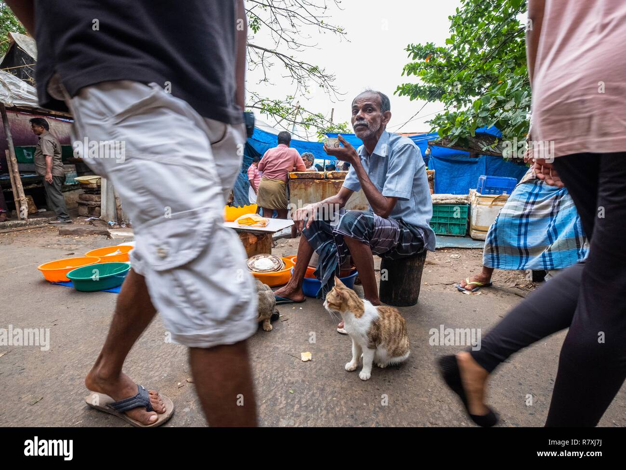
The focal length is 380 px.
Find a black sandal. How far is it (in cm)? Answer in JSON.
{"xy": [458, 389], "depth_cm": 85.6}
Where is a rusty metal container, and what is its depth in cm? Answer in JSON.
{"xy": [321, 189], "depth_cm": 316.1}
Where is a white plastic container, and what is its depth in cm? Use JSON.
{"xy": [484, 212], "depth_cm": 305.9}
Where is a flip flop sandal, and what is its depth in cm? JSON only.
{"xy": [131, 404], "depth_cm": 95.8}
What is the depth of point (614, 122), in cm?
70.5
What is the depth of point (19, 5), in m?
0.800
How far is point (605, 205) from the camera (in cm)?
72.9
